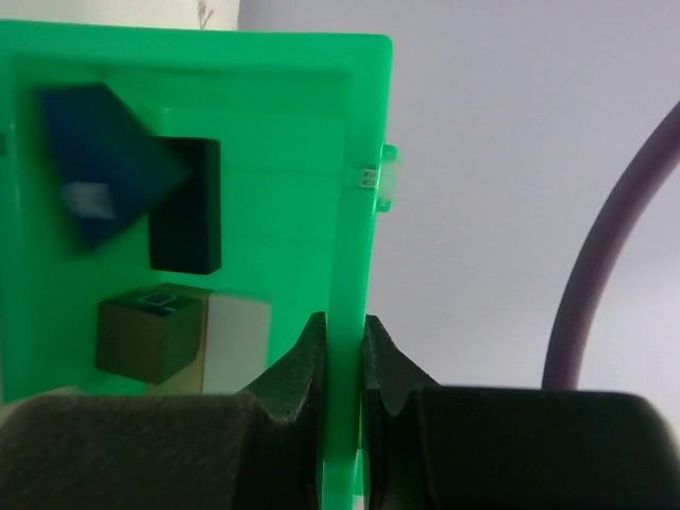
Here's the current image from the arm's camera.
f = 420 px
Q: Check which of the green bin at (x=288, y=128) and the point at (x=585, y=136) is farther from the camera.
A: The point at (x=585, y=136).
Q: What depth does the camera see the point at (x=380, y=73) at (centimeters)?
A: 10 cm.
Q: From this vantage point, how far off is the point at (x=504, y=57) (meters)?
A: 0.42 m.
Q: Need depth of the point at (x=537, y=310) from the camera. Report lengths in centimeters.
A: 49 cm.
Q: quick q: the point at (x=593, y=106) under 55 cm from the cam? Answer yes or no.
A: Yes.
